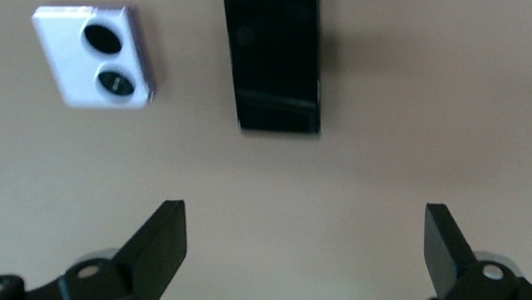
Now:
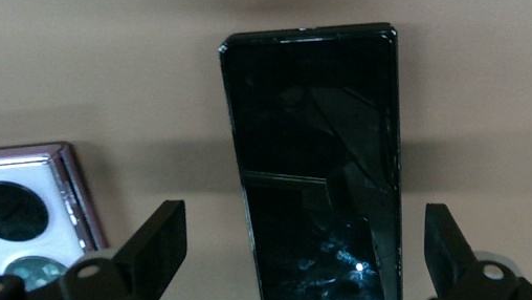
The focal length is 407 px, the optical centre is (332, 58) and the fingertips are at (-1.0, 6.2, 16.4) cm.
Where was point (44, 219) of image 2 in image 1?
[119, 45]
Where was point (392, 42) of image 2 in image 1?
out of view
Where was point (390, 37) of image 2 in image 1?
out of view
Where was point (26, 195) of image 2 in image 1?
[111, 29]
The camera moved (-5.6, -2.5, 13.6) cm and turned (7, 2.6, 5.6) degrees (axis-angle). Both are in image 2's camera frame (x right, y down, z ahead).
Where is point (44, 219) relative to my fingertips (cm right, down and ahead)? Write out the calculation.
Match in image 1: (119, 45)
Lens distortion: small
Without the rotation = (119, 45) rotated by (-7, -2.6, -5.6) degrees = (96, 118)
Shift in y = 118 - 219 = -101 px
Pixels from centre = 118 - 58 = 60 px
Depth = (focal length · move down - pixels from centre · move ahead) / shift = (407 · (-2.5) - 60 · 13.6) / (-101) = (-1017.5 - 816) / (-101) = -1833.5 / (-101) = 18.2 cm
Right of the camera ≈ -13.0 cm
Down from the camera ≈ 7.3 cm
Offset = (right, down, depth) - fingertips = (-13.0, 7.3, 18.2) - (-1.0, 6.2, 16.4) = (-12.0, 1.1, 1.8) cm
Between the fingers? no
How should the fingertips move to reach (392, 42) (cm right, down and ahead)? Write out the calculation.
Match in image 1: out of view, so can't triangulate
Depth ≈ 15.7 cm
Right of the camera = (x - centre x) · depth / focal length = (392 - 332) · 15.7 / 407 = 2.3 cm
Down from the camera = (y - centre y) · depth / focal length = (42 - 58) · 15.7 / 407 = -0.6 cm
Offset = (right, down, depth) - fingertips = (2.3, -0.6, 15.7) - (-1.0, 6.2, 16.4) = (3.3, -6.8, -0.7) cm
Between the fingers? no
